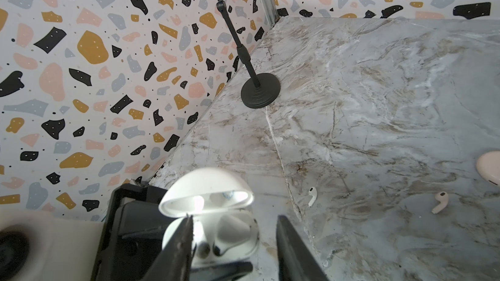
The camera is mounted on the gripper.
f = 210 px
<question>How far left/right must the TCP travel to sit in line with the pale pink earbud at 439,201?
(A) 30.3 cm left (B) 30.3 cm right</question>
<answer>B</answer>
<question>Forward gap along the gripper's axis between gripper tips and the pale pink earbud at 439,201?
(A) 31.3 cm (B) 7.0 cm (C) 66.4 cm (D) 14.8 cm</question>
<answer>D</answer>
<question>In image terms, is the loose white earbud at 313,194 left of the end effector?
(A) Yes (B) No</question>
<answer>B</answer>
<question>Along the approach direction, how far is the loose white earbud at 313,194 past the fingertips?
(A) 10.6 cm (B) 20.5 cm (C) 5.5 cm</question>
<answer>B</answer>
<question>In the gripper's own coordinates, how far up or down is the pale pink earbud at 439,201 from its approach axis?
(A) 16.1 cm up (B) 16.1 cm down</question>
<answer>B</answer>
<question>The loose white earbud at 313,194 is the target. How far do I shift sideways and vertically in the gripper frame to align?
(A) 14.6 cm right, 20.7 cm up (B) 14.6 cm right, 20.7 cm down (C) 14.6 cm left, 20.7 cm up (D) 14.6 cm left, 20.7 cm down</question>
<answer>B</answer>
